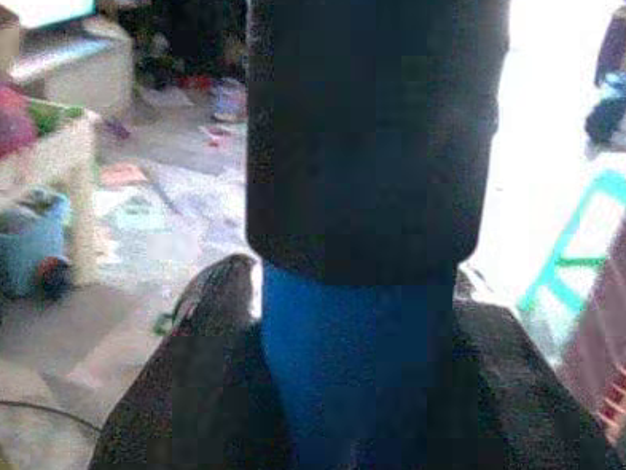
Input: What's the range from the camera to pixel 244,368?
A) 6.7 cm
B) 13.2 cm
Output: A) 6.7 cm
Input: Depth to pixel 19,126, please.
A) 50.2 cm
B) 234.8 cm
C) 108.6 cm
Output: C) 108.6 cm
Input: In this picture, how far from the camera is pixel 387,365?
A) 4.6 cm
B) 6.5 cm
Output: B) 6.5 cm
